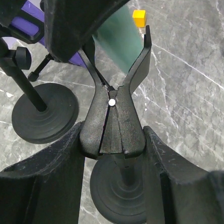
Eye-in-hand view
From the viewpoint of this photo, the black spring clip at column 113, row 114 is 122 millimetres away.
